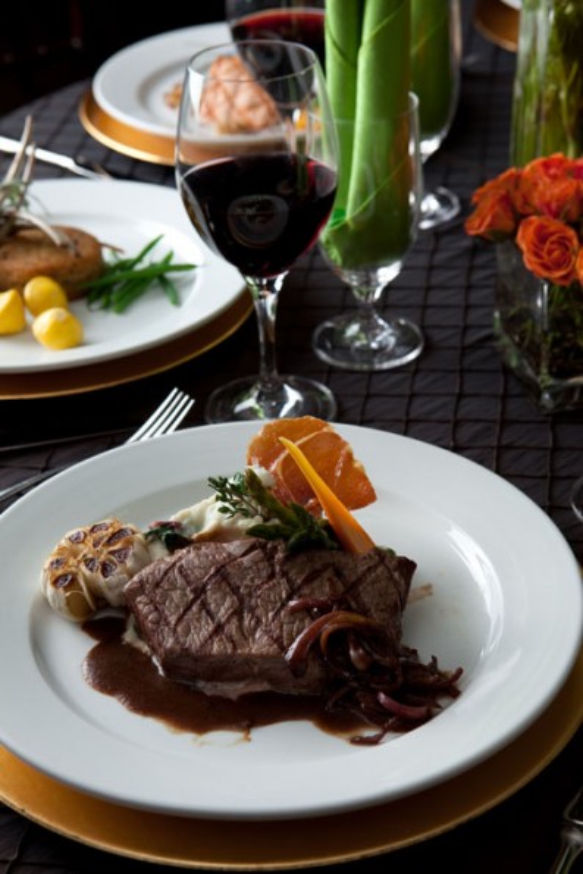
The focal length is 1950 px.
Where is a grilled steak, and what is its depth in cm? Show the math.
Position in the image: (257, 611)
Edge pixels: (137, 626), (407, 591)
Size in pixels = √((407 − 137)² + (626 − 591)²) = 272 px
True size ≈ 12.0 cm
Distance = focal length × true size ÷ size in pixels = 1950 × 12.0 ÷ 272 = 86.0 cm
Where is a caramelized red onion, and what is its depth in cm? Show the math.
Position in the image: (372, 672)
Edge pixels: (291, 607), (433, 714)
Size in pixels = √((433 − 291)² + (714 − 607)²) = 178 px
True size ≈ 7.6 cm
Distance = focal length × true size ÷ size in pixels = 1950 × 7.6 ÷ 178 = 83.3 cm
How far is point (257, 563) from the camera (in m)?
0.88
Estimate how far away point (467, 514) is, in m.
0.94
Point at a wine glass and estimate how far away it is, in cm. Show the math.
Position in the image: (259, 193)
Edge pixels: (253, 40), (270, 416)
Size in pixels = √((270 − 253)² + (416 − 40)²) = 376 px
True size ≈ 19.8 cm
Distance = focal length × true size ÷ size in pixels = 1950 × 19.8 ÷ 376 = 102.7 cm
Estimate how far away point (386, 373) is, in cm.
111.5
